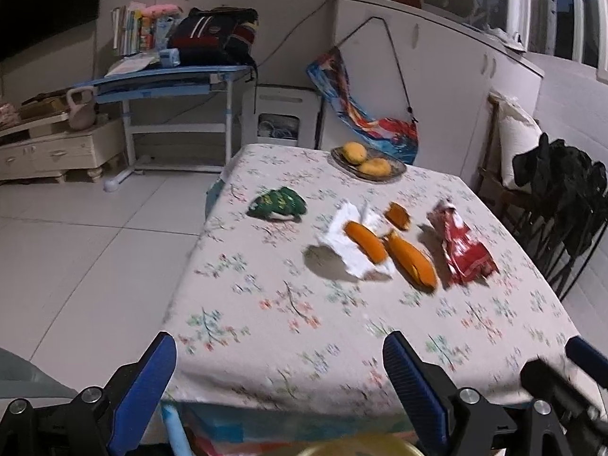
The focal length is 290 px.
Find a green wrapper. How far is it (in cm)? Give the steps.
Location: (278, 203)
Edges: (250, 204), (305, 202)
Size in pixels = sqrt((305 - 250)^2 + (204 - 202)^2) = 55 px
Real size ≈ 6.9 cm
Depth = focal length * real size / size in pixels = 290 * 6.9 / 55 = 36.4 cm
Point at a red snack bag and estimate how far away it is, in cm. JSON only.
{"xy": [464, 247], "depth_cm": 32.6}
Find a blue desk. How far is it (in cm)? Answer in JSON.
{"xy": [176, 78], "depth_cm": 96.8}
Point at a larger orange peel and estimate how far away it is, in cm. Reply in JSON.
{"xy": [415, 264], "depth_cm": 28.9}
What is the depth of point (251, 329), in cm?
22.7
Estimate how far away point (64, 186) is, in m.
1.329
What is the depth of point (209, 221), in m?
0.347
